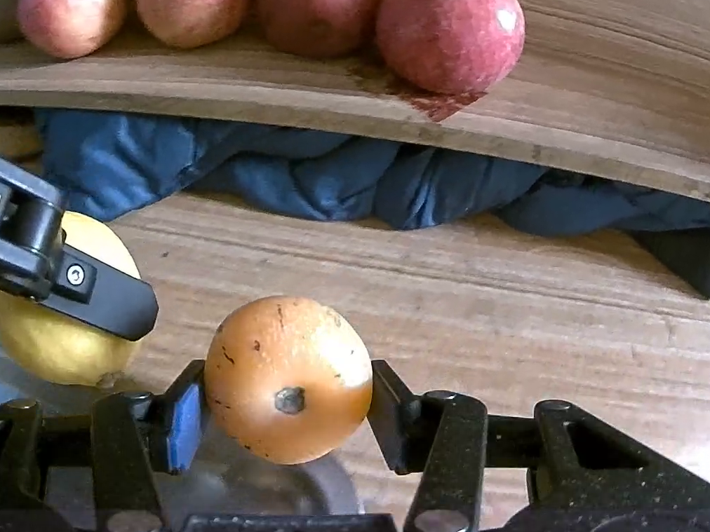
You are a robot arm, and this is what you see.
Of the two, the wooden shelf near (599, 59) and the orange, the farther is the wooden shelf.
The estimated distance from the orange near (288, 381) to the wooden shelf is 27.1 cm.
The real-world width of the orange is close to 4.1 cm.
